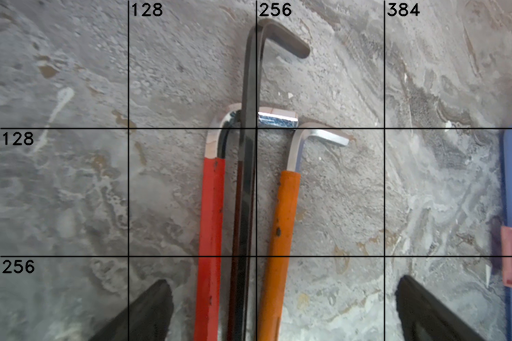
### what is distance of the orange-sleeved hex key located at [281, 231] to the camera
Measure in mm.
123 mm

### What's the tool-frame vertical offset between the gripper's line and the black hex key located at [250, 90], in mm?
Up: 65 mm

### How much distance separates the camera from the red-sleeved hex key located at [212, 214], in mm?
108 mm

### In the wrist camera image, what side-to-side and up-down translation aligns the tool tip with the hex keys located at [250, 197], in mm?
Left: 16 mm, then up: 20 mm

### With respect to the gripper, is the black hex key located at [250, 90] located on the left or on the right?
Left

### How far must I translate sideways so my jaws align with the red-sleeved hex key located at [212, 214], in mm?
Left: 33 mm

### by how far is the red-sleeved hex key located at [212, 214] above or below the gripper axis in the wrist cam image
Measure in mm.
Up: 17 mm

